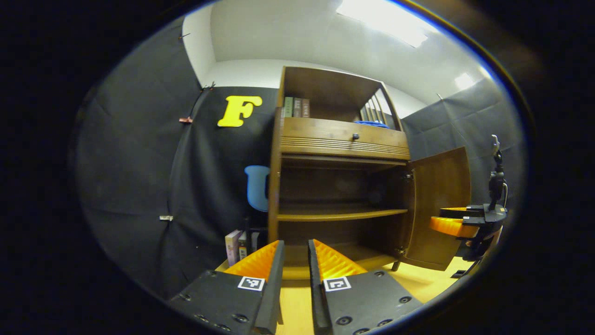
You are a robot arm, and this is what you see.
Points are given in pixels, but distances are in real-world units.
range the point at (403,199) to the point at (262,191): 0.717 meters
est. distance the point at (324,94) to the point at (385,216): 0.891 meters
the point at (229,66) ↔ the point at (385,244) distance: 2.455 meters
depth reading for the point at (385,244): 0.561 meters
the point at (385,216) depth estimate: 0.625 meters
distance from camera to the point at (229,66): 1.319 meters
